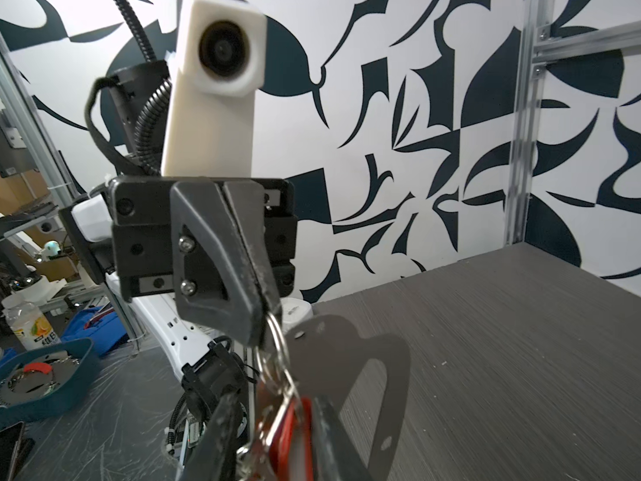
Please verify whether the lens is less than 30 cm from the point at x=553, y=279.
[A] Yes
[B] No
[B] No
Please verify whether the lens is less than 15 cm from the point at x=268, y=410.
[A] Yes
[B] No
[A] Yes
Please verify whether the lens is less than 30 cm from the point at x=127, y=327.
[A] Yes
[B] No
[B] No
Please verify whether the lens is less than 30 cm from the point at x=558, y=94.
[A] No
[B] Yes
[A] No
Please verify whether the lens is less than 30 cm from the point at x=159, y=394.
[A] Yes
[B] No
[B] No
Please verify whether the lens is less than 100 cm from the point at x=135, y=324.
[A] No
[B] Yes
[B] Yes
